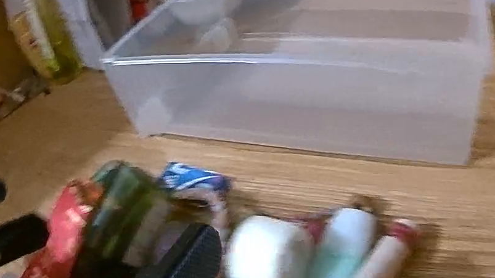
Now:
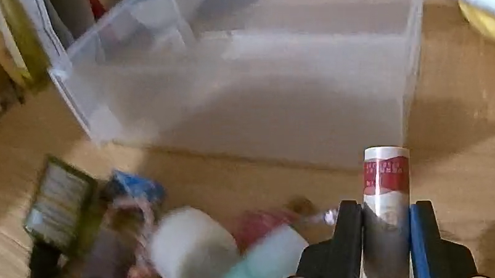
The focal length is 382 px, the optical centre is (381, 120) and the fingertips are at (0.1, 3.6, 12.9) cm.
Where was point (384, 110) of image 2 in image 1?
[453, 112]
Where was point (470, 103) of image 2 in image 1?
out of view
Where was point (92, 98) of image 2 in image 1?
[141, 91]
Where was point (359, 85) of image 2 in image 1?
[426, 88]
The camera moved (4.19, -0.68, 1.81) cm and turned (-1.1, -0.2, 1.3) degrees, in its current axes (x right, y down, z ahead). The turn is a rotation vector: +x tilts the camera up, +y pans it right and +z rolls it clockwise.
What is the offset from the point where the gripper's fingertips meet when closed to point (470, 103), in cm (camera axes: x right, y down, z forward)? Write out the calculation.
Same point in image 1: out of view, so can't triangulate
Depth ≈ 25.1 cm
Right of the camera ≈ 6.0 cm
Down from the camera ≈ -1.1 cm
Offset = (right, down, depth) − fingertips = (6.0, -1.1, 25.1) − (0.1, 3.6, 12.9) = (5.9, -4.7, 12.2) cm
Between the fingers? no
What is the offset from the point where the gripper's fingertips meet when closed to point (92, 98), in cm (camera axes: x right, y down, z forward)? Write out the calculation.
Same point in image 1: (141, 91)
Lens distortion: too large to triangulate
Depth ≈ 21.3 cm
Right of the camera ≈ -20.5 cm
Down from the camera ≈ -1.6 cm
Offset = (right, down, depth) − fingertips = (-20.5, -1.6, 21.3) − (0.1, 3.6, 12.9) = (-20.6, -5.2, 8.4) cm
Between the fingers? no
